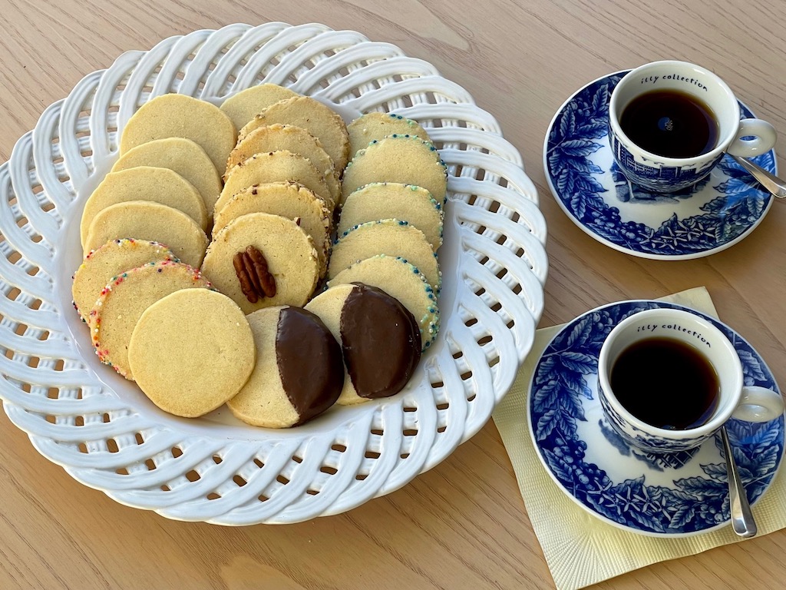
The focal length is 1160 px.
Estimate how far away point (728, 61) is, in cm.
67.6
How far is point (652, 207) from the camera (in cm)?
61.6
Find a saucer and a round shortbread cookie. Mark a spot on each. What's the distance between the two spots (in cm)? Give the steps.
Saucer: pixel (639, 205), depth ≈ 61.8 cm
Round shortbread cookie: pixel (191, 352), depth ≈ 55.5 cm
Offset across the image ≈ 24.0 cm
Depth offset = 61.8 - 55.5 = 6.3 cm
Total distance = sqrt(offset across the image^2 + depth offset^2) = sqrt(24.0^2 + 6.3^2) = 24.8 cm
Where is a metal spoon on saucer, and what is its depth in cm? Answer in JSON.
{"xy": [738, 495], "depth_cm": 52.4}
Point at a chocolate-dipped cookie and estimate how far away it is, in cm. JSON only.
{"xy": [370, 339], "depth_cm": 55.0}
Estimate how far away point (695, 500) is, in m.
0.531
